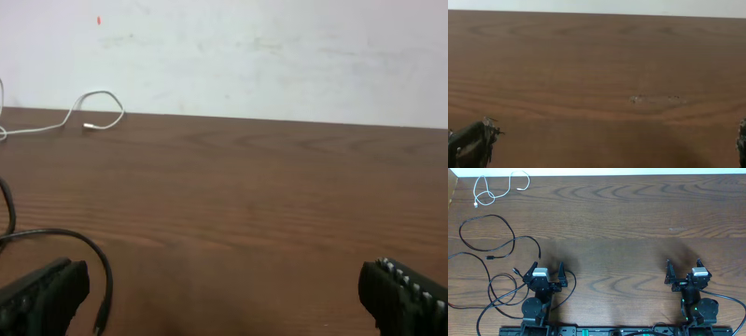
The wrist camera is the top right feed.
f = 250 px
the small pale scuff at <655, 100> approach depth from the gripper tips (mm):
228
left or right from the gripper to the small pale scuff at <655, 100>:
right
